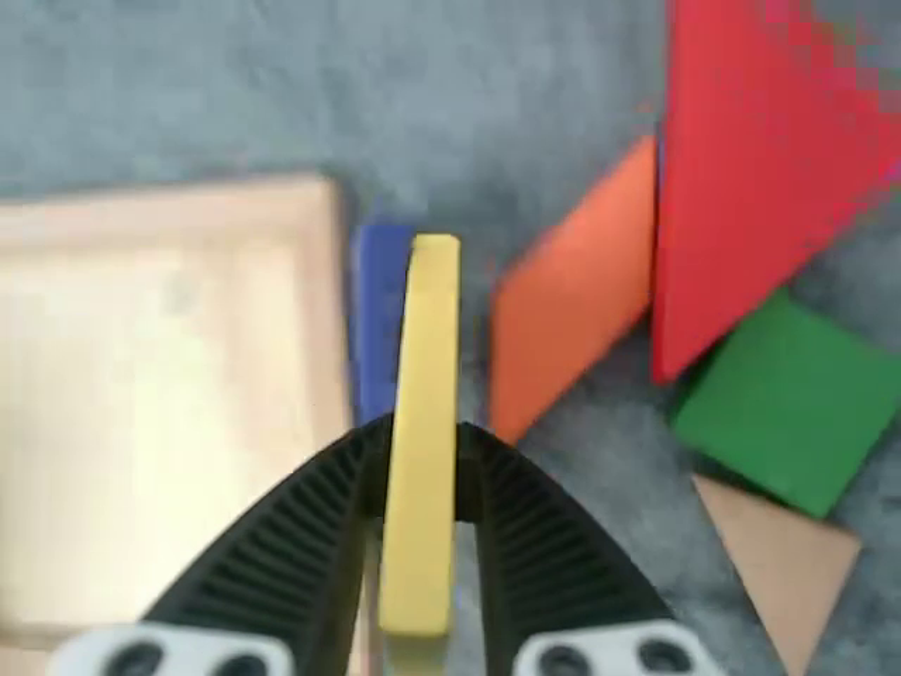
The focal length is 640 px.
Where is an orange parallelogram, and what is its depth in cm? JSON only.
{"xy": [570, 310], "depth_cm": 14.1}
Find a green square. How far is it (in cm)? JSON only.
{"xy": [790, 402], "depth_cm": 13.7}
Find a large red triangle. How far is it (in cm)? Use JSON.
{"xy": [746, 169], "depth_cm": 13.2}
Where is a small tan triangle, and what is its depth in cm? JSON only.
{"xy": [782, 556], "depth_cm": 13.8}
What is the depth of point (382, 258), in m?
0.132
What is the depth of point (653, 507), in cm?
14.7
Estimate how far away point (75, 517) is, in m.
0.175
